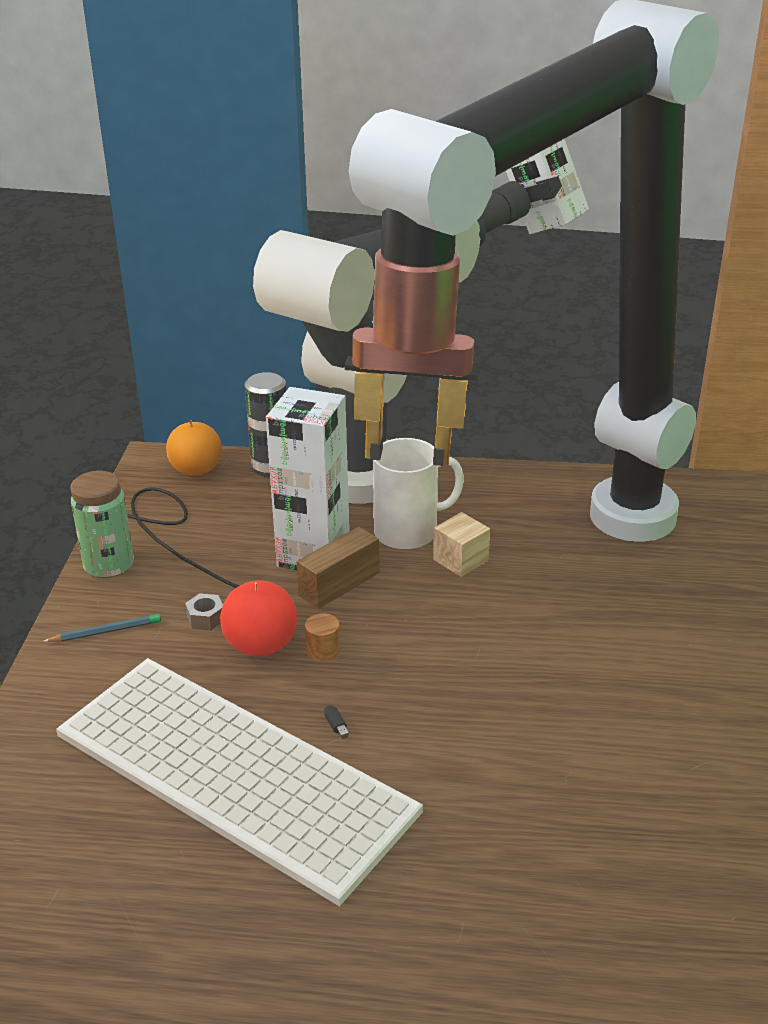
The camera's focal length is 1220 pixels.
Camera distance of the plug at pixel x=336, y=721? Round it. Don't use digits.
one hundred twenty-three centimetres
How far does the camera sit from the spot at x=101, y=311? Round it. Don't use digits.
four hundred sixteen centimetres
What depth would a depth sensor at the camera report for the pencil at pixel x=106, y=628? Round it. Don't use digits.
one hundred thirty-six centimetres
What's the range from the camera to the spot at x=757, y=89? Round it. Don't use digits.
one hundred ninety centimetres
